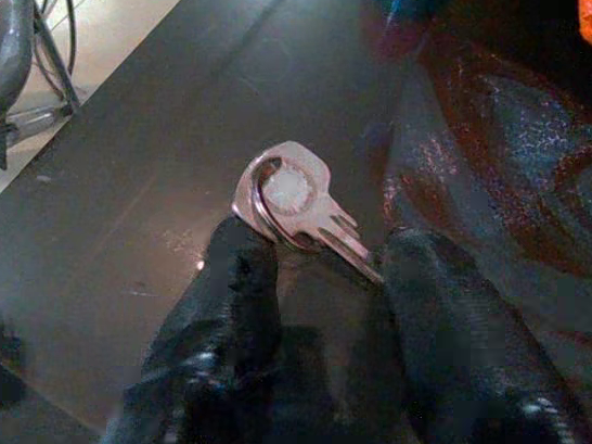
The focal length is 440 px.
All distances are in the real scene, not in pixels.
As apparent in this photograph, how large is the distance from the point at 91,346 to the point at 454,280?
0.084 metres

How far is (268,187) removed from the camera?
0.101 metres

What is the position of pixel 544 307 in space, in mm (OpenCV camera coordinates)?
(61, 21, 106)

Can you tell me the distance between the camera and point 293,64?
0.469 feet

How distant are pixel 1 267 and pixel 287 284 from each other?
0.074m

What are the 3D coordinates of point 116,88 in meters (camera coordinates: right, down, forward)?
(-0.058, -0.043, 0.137)

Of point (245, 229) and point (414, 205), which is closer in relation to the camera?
point (245, 229)

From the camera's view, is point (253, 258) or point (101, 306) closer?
point (253, 258)

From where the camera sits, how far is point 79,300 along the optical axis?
0.109 m

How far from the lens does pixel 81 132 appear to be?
129mm

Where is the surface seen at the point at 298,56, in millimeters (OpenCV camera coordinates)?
(1, -56, 145)

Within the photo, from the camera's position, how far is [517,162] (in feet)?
0.424

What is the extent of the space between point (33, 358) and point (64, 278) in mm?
20

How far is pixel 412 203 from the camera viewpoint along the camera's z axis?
116mm

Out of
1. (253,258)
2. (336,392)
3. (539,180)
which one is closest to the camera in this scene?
(253,258)

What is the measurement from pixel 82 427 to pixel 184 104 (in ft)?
0.298

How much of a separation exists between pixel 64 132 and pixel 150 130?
0.084 ft

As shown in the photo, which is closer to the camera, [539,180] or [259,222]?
[259,222]

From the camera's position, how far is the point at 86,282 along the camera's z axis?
0.110m

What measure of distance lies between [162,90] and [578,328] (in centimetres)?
13.4

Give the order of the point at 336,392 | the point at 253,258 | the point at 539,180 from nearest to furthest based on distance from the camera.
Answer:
the point at 253,258 → the point at 336,392 → the point at 539,180

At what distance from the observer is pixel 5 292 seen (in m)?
0.109

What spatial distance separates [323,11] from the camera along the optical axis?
154 mm
